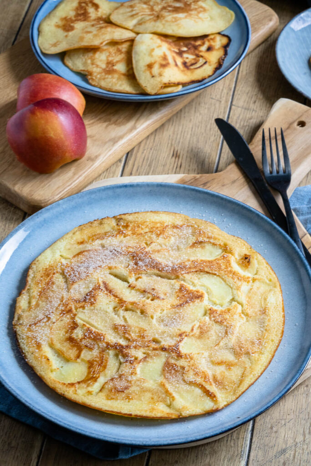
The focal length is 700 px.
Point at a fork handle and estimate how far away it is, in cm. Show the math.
Pixel: (291, 221)
Endpoints: (282, 191), (304, 255)
Size in the image = √((304 − 282)² + (255 − 191)²) = 68 px
Real size ≈ 6.0 cm
Distance from the camera = focal length × real size ÷ size in the image = 700 × 6.0 ÷ 68 = 61.8 cm
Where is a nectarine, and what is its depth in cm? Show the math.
Pixel: (47, 135)
Endpoints: (7, 139), (85, 130)
Size in the image = √((85 − 7)² + (139 − 130)²) = 79 px
Real size ≈ 7.3 cm
Distance from the camera = focal length × real size ÷ size in the image = 700 × 7.3 ÷ 79 = 64.7 cm
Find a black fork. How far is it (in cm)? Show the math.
Pixel: (280, 180)
Endpoints: (269, 129), (304, 254)
Size in the image = √((304 − 269)² + (254 − 129)²) = 130 px
Real size ≈ 12.2 cm
Distance from the camera = focal length × real size ÷ size in the image = 700 × 12.2 ÷ 130 = 65.7 cm
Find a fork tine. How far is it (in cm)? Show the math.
Pixel: (285, 154)
Endpoints: (281, 128), (289, 174)
Size in the image = √((289 − 281)² + (174 − 128)²) = 47 px
Real size ≈ 4.5 cm
Distance from the camera = focal length × real size ÷ size in the image = 700 × 4.5 ÷ 47 = 67.0 cm
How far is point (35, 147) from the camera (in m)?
0.639
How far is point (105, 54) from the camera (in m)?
0.707
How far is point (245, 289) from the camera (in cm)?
56.2
